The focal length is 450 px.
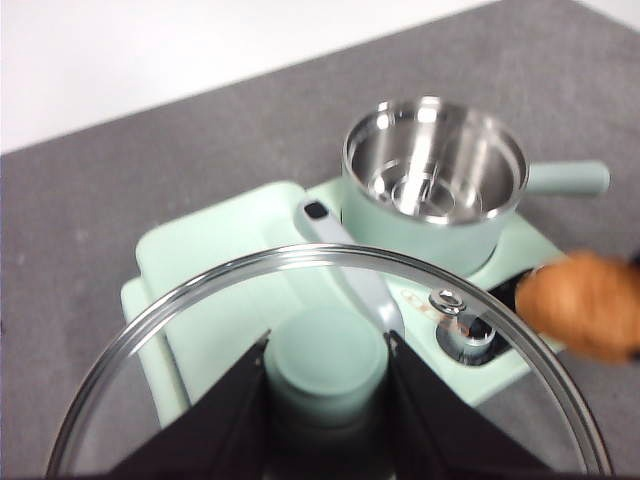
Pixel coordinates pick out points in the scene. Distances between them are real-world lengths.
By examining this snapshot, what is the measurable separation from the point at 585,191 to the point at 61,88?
2.053ft

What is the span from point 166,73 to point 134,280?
1.266ft

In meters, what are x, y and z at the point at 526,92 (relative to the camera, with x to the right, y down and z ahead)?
(0.304, -0.227, 0.698)

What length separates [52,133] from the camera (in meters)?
0.629

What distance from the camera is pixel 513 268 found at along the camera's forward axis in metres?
0.423

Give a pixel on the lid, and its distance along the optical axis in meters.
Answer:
(330, 350), 0.107 meters

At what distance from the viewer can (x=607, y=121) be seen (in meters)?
0.653

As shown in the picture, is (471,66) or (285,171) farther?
(471,66)

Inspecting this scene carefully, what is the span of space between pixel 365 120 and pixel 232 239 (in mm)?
164

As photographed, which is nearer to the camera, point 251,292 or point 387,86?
point 251,292

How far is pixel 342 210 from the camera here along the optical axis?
44.0 cm

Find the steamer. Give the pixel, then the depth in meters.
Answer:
(435, 180), 0.459 meters

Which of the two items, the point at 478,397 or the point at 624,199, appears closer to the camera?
the point at 478,397

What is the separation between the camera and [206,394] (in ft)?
0.294

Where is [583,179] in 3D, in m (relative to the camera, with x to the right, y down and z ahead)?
(0.229, -0.055, 0.410)

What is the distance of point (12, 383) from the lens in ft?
1.343

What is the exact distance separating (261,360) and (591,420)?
10.3 cm

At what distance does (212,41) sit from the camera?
65.4cm

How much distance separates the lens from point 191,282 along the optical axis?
171 millimetres
